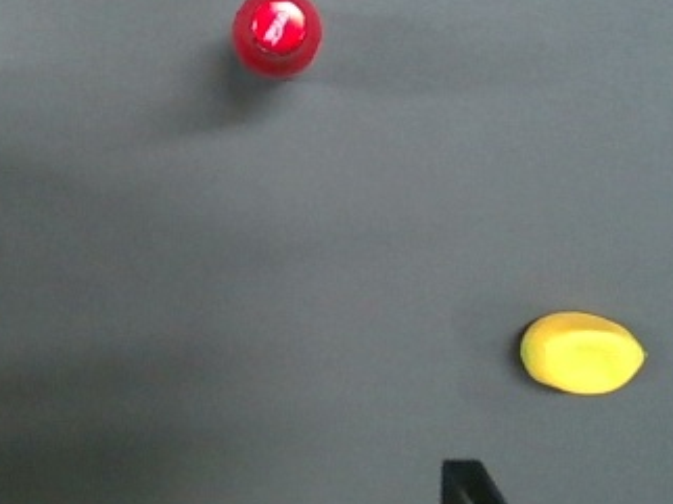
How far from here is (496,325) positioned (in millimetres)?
629

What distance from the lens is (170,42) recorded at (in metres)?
0.560

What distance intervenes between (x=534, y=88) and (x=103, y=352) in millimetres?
374

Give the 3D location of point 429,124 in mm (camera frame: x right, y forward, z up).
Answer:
(66, 592, 93)

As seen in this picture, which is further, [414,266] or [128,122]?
[414,266]

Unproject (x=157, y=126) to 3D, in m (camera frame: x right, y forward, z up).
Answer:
(-0.130, 0.572, 0.091)

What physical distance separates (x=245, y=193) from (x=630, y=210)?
0.285 metres

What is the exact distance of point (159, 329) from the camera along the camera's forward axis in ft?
1.981

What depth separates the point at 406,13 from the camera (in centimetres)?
57.3

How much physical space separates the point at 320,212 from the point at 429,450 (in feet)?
0.677

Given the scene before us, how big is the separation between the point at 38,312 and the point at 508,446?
0.375 metres

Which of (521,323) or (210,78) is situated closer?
(210,78)

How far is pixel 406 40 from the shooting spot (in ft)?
1.894

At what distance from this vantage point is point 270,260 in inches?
23.66

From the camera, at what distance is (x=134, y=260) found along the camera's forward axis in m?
0.591

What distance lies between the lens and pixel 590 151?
60.8cm

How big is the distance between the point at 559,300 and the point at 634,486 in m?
0.165

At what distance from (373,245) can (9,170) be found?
27.4 cm

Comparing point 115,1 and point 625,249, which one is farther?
point 625,249

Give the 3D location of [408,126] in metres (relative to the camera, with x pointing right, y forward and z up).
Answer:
(0.051, 0.591, 0.092)

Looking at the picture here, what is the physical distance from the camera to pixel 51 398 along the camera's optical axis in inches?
23.88
